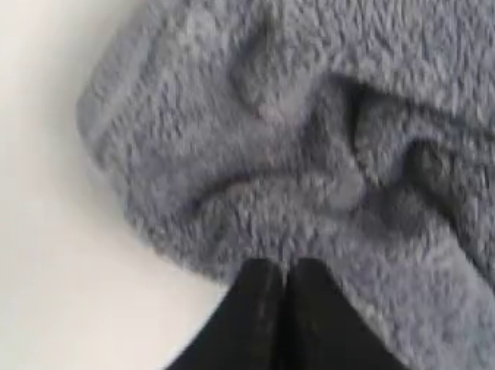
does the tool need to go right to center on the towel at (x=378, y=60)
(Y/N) Y
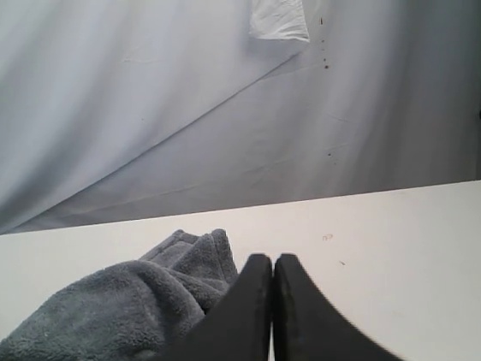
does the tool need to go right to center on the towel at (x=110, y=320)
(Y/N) N
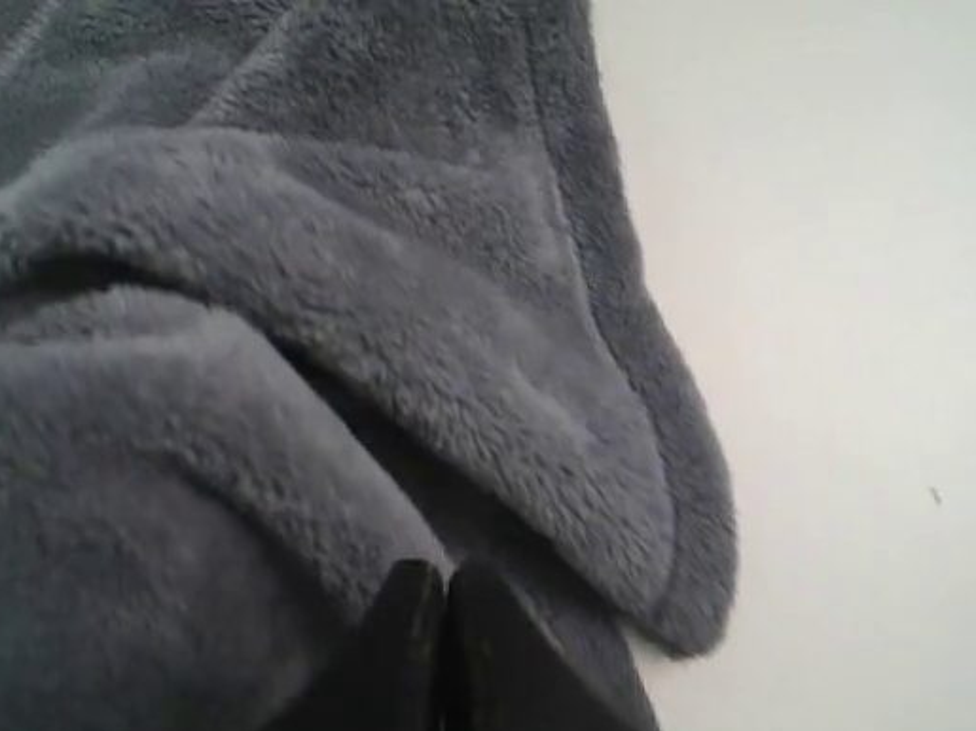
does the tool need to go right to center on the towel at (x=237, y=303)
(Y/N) N
